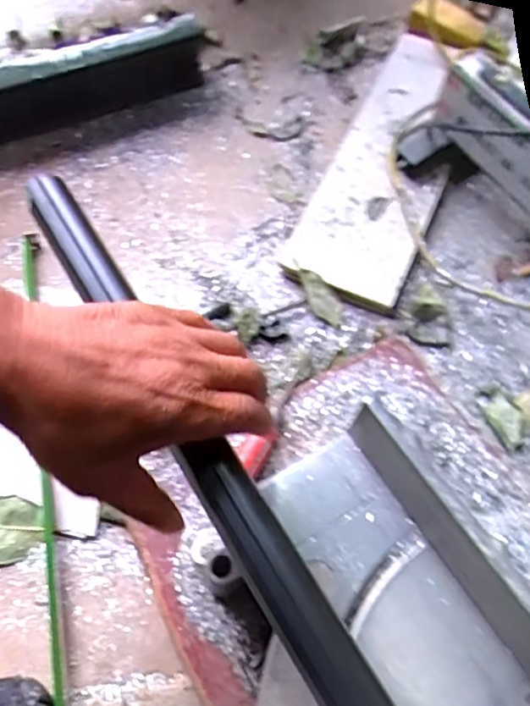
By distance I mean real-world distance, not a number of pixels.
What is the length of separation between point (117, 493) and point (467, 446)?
33.8 centimetres

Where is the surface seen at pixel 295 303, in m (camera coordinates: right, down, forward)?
(0.033, -0.053, 0.601)

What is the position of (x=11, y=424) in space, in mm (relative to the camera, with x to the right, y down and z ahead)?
(-124, 35, 274)

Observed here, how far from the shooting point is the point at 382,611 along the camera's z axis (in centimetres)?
38.1

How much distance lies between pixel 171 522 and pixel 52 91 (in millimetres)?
515

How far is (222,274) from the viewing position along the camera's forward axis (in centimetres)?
62.1

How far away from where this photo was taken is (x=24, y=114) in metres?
0.626

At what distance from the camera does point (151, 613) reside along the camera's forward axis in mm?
470

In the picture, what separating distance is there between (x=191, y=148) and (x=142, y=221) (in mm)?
121

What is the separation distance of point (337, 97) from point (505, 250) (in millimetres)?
302

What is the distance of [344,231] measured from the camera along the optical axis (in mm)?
626

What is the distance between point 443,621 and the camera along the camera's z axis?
1.243ft

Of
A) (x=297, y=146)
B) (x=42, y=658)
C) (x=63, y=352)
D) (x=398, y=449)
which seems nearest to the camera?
(x=63, y=352)

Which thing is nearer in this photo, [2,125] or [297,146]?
[2,125]

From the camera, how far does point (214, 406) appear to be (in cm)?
30.4

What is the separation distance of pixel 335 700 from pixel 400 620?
69 millimetres

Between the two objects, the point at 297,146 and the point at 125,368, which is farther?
the point at 297,146

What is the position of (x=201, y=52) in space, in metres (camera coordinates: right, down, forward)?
(-0.079, -0.379, 0.708)

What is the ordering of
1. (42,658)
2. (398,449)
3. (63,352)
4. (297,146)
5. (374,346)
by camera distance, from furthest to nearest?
1. (297,146)
2. (374,346)
3. (42,658)
4. (398,449)
5. (63,352)

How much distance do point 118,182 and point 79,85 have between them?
0.366 feet

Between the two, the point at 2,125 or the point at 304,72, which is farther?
the point at 304,72

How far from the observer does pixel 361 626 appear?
37.7cm

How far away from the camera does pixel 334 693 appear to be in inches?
13.39
